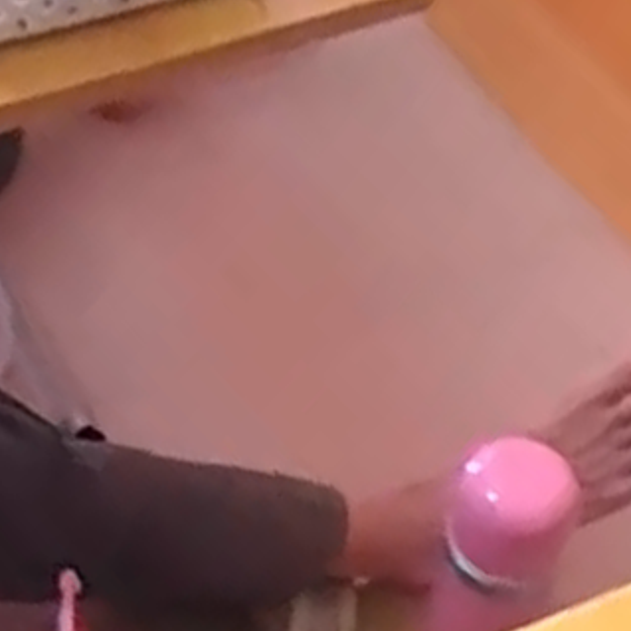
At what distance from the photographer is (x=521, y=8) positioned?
1427 mm

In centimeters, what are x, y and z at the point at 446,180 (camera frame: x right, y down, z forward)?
(12.1, -12.5, 137.3)

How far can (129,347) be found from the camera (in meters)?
1.297

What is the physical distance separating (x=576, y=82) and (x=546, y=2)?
0.090 metres

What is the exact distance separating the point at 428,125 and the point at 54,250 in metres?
0.363

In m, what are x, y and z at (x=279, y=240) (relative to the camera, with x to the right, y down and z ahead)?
(-0.033, -0.069, 1.351)

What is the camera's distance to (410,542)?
943 mm

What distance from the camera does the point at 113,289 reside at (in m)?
1.274

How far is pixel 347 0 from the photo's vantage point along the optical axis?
64.8 cm

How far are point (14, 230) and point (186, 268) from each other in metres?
0.160

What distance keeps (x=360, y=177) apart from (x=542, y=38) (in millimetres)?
250

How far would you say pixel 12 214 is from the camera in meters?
1.257

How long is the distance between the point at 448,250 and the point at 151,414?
319 millimetres

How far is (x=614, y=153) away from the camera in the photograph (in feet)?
4.974

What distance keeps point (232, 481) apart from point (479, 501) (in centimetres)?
18.8

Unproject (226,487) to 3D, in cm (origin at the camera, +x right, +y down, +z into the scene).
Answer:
(-5.3, 10.2, 88.5)

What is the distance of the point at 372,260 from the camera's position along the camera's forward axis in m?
1.366

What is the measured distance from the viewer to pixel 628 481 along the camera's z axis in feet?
3.176
